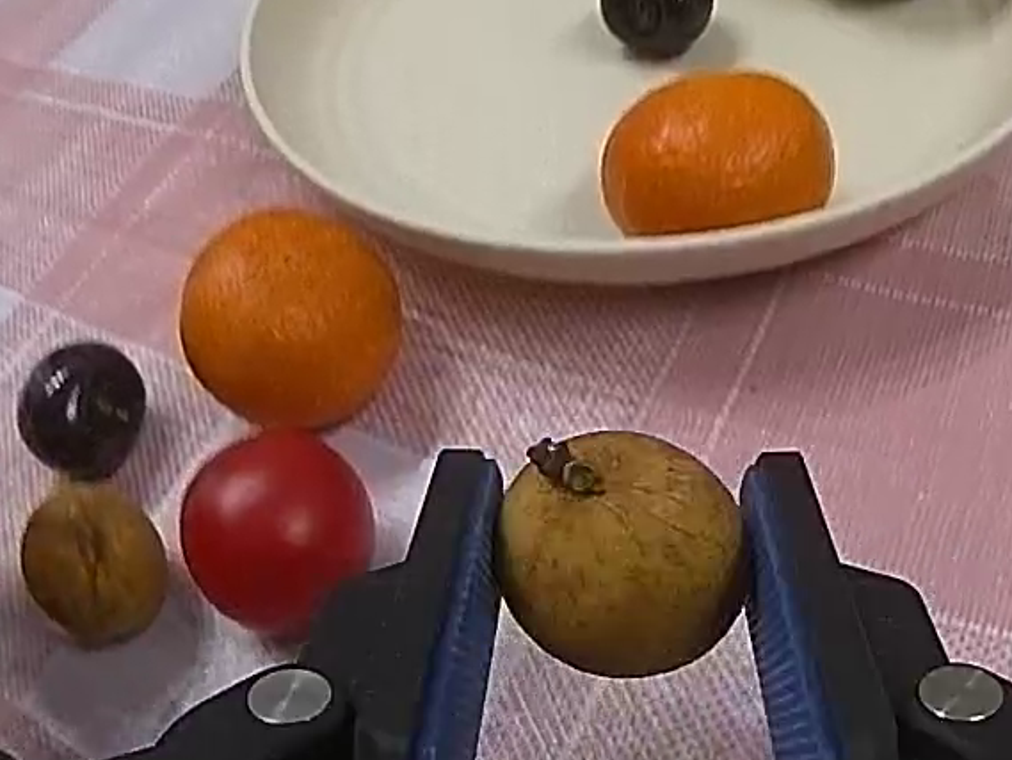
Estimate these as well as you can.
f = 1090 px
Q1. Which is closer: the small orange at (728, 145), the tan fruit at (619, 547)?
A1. The tan fruit

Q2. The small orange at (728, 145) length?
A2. 40 mm

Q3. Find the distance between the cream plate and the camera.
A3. 264 mm

